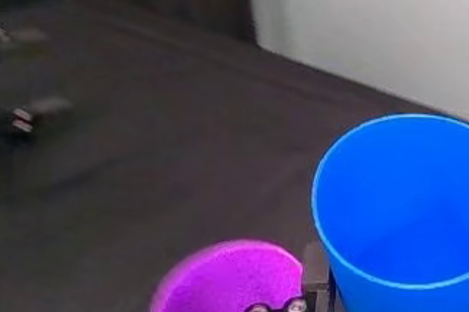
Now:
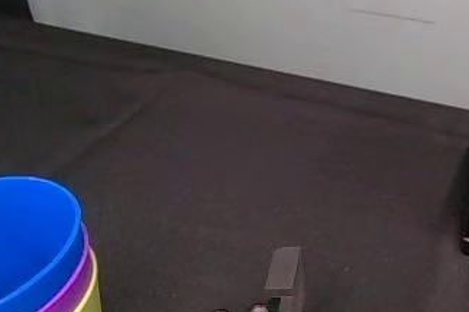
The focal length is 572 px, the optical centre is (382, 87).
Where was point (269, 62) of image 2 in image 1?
[453, 93]
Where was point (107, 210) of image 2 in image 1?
[308, 235]
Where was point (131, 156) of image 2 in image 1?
hidden
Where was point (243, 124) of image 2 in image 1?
hidden
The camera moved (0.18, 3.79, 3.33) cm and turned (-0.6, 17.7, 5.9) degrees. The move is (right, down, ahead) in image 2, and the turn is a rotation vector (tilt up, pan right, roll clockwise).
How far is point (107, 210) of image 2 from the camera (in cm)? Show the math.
In image 1: (308, 235)
Lens distortion: small
Corrected for the turn = (308, 235) rotated by (0.6, -17.7, -5.9) degrees = (133, 259)
Parallax in y = 259 - 210 = 49 px
Pixels from centre = 259 - 87 = 172 px
Depth = (focal length * move down - pixels from centre * move ahead) / parallax = (572 * 3.79 - 172 * 3.33) / 49 = (2167.88 - 572.76) / 49 = 1595.12 / 49 = 32.6 cm
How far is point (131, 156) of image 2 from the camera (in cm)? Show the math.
In image 1: hidden, so can't triangulate
Depth by eye ~ 38.0 cm
